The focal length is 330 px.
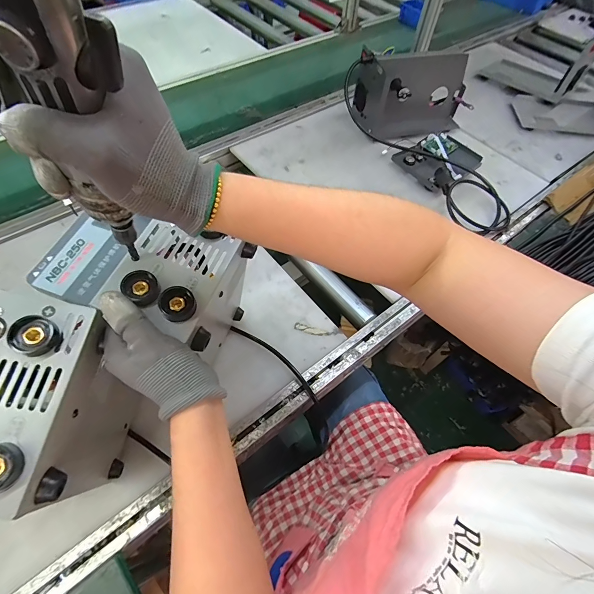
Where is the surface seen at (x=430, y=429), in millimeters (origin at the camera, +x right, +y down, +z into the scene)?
(514, 507, 1273)

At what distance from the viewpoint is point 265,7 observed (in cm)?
144.5

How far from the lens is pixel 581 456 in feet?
0.637

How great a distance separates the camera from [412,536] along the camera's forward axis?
241 mm

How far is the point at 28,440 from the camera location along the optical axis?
24.4 cm

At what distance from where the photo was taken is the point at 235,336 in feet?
1.931

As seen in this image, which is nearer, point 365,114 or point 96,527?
point 96,527

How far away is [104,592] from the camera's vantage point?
0.391m

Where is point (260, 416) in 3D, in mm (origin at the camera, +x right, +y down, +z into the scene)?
(-57, 188, 523)

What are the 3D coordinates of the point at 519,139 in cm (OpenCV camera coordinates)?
(64.2, -45.6, 95.8)

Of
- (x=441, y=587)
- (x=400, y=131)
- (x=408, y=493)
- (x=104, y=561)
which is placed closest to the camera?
(x=441, y=587)

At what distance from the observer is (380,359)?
4.382 feet

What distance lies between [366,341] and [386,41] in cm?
131.1

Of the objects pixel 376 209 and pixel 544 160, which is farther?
pixel 544 160

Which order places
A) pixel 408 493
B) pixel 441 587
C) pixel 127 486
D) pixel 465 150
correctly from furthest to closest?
pixel 465 150
pixel 127 486
pixel 408 493
pixel 441 587

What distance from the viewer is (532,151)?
0.936 m

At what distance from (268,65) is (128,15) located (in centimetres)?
72.9

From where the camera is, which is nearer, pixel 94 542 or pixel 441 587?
pixel 441 587

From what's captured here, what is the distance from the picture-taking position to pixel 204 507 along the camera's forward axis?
0.855 ft

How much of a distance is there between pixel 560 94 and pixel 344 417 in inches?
46.80

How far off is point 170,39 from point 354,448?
1.468m

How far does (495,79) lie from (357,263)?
123.6 centimetres

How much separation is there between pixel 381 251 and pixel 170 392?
0.207m
